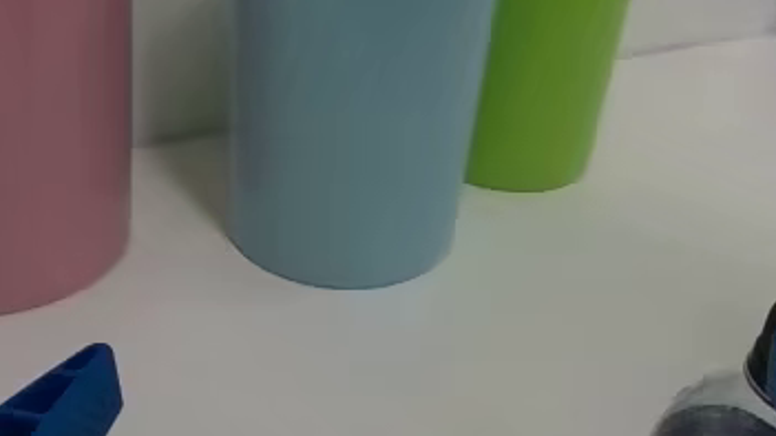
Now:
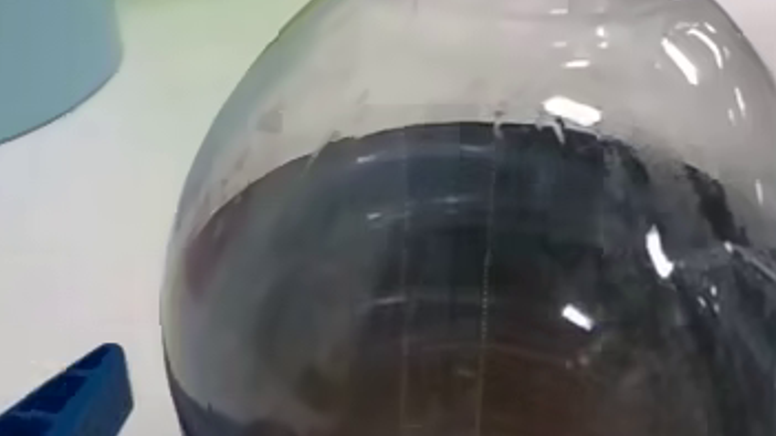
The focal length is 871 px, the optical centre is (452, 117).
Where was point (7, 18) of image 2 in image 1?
[416, 215]
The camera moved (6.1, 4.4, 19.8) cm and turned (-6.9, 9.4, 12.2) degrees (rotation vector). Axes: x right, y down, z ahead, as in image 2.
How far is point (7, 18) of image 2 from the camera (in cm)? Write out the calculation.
Match in image 1: (416, 215)
Lens distortion: small
Corrected for the turn = (416, 215) rotated by (6.9, -9.4, -12.2) degrees = (283, 132)
Shift in x = 283 - 7 = 276 px
Pixels from centre = 283 - 452 = -169 px
Depth = (focal length × move right - pixels from centre × move ahead) / shift = (871 × 6.1 - (-169) × 19.8) / 276 = (5313.1 - (-3346.2)) / 276 = 8659.3 / 276 = 31.4 cm
